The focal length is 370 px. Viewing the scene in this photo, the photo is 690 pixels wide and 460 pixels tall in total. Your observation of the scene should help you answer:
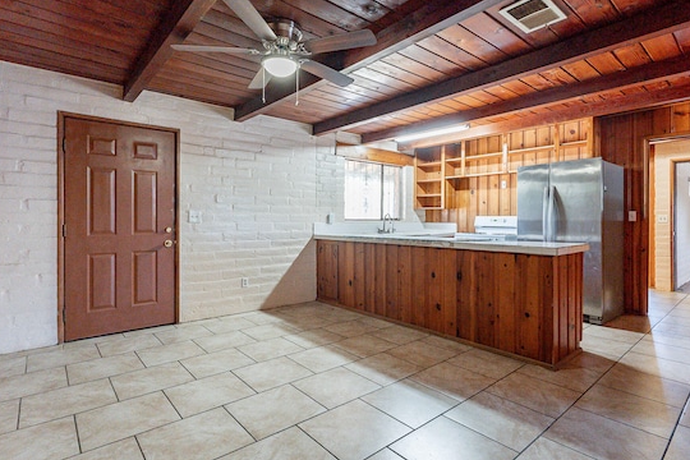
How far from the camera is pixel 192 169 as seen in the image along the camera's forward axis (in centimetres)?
410

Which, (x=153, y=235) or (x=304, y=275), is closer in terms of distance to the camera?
(x=153, y=235)

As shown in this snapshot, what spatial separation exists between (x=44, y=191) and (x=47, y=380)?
1.64 meters

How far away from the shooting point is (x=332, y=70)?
8.43 ft

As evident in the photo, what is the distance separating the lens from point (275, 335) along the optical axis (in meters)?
3.64

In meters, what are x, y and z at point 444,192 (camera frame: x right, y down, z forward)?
(1.70, -0.65, 6.26)

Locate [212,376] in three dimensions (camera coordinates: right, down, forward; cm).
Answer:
(-94, 105, 271)

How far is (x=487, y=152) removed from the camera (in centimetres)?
601

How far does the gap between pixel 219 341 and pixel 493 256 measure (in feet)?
8.43

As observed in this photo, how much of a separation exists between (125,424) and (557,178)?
4624mm

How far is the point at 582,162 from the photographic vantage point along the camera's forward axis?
408 cm

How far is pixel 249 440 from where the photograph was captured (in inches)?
75.8

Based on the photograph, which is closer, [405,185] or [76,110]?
[76,110]

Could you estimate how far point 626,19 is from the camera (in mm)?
2243

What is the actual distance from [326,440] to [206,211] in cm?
301

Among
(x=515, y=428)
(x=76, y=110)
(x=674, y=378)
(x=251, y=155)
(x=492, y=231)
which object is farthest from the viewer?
(x=492, y=231)

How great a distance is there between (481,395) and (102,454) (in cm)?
209

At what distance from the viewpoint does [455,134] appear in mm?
5283

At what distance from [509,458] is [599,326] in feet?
9.61

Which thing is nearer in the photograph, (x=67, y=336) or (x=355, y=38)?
(x=355, y=38)

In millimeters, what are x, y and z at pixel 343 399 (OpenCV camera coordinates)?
(-8, 1055, 2339)

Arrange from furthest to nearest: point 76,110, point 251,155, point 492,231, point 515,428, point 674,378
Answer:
1. point 492,231
2. point 251,155
3. point 76,110
4. point 674,378
5. point 515,428

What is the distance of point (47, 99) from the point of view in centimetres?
332
